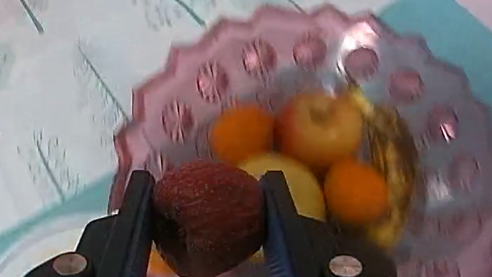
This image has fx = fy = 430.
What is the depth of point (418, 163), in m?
0.299
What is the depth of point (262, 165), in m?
0.263
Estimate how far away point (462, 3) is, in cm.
43.4
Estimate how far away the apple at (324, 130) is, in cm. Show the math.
Real span ≈ 5.9 cm
Endpoints: (285, 106), (357, 150)
Span in the image = √((357 − 285)² + (150 − 106)²) = 84 px
Distance = focal length × real span ÷ span in the image = 430 × 5.9 ÷ 84 = 30.2 cm
